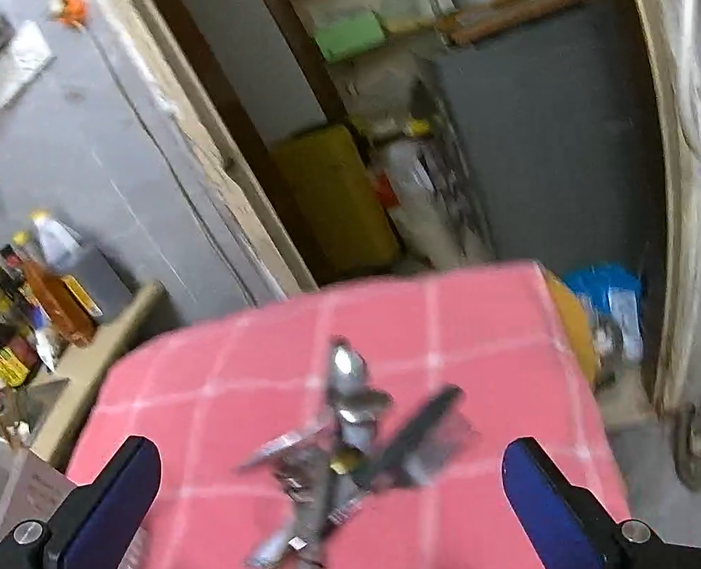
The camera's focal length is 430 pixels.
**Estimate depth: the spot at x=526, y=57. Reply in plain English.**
The spot at x=526, y=57 is at a depth of 754 mm.

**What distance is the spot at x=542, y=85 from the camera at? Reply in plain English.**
The estimated depth of the spot at x=542, y=85 from the camera is 783 mm.

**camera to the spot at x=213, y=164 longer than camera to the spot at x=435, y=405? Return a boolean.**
true

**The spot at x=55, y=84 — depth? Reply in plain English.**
The picture puts the spot at x=55, y=84 at a depth of 524 mm.

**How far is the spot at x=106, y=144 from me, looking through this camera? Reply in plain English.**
The depth at the spot at x=106, y=144 is 593 mm.

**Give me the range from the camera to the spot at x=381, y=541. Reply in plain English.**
From the viewpoint of this photo, the spot at x=381, y=541 is 227 mm away.

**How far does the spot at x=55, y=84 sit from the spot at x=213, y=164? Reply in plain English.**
The estimated distance from the spot at x=55, y=84 to the spot at x=213, y=164 is 317 mm.

